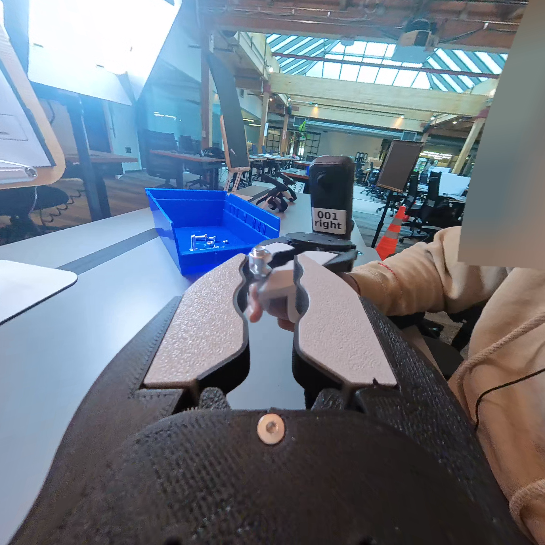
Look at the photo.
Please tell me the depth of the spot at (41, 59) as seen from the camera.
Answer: The camera is 429 mm from the spot at (41, 59).
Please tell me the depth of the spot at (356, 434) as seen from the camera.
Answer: The camera is 49 mm from the spot at (356, 434).
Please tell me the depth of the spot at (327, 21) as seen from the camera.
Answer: The camera is 3846 mm from the spot at (327, 21).
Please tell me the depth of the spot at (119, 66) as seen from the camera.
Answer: The camera is 527 mm from the spot at (119, 66).
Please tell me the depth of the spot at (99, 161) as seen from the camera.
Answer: The camera is 1711 mm from the spot at (99, 161).
